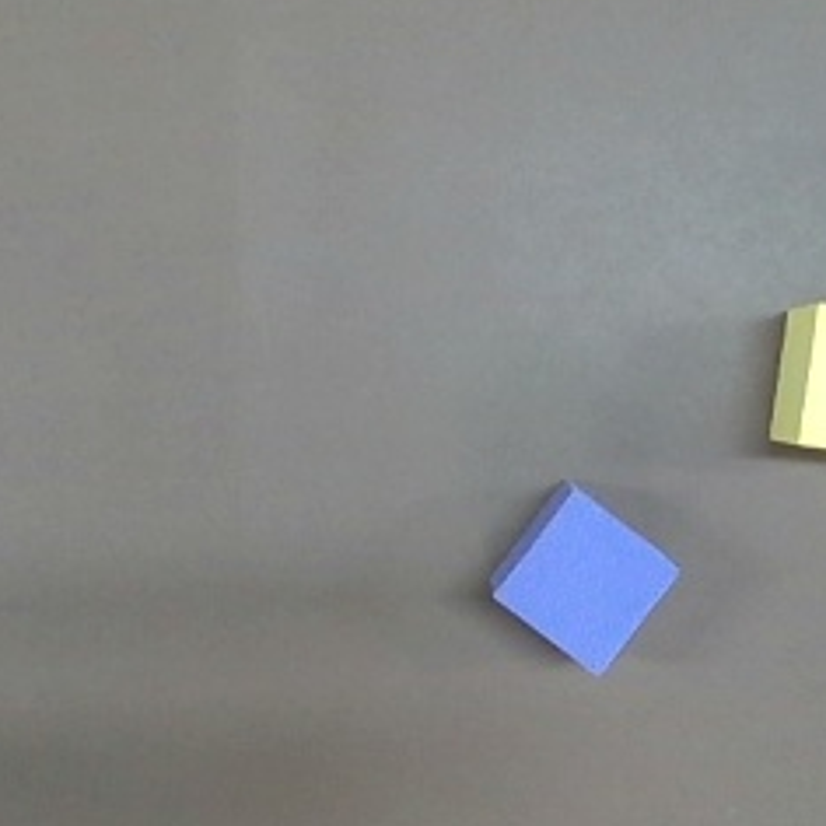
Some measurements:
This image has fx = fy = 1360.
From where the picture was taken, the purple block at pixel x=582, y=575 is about 59.5 cm away.
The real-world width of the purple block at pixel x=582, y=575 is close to 6.3 cm.
